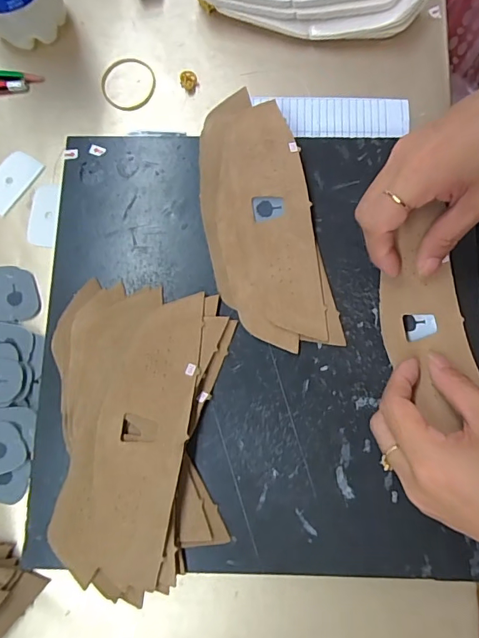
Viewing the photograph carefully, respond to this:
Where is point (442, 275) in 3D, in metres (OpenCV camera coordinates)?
(0.135, -0.029, 0.286)

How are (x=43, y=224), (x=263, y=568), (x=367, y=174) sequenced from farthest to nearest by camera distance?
(x=43, y=224) → (x=367, y=174) → (x=263, y=568)

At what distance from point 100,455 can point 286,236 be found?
18.6 cm

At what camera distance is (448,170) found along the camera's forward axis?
0.231 metres

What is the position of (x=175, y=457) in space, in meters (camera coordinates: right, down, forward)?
(-0.039, 0.086, 0.282)

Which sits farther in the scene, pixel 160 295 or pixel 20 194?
pixel 20 194

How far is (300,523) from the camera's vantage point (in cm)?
28.8

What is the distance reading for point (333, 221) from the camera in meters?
0.317

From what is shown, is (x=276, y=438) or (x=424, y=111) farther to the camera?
(x=424, y=111)

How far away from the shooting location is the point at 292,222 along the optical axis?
304 millimetres

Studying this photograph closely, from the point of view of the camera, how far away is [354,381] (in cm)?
29.8

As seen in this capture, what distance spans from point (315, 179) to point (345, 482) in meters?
0.213

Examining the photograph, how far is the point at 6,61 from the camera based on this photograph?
1.240 feet

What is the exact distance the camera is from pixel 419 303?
286 mm

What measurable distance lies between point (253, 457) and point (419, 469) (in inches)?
4.43

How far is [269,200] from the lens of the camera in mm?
306

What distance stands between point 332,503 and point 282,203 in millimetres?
204

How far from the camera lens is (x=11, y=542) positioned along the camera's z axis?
32.0 centimetres

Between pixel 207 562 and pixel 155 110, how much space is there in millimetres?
340

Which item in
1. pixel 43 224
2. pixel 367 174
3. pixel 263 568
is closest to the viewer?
pixel 263 568

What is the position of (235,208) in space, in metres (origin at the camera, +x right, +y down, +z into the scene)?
(-0.002, -0.077, 0.305)

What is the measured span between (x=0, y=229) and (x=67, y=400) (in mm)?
157
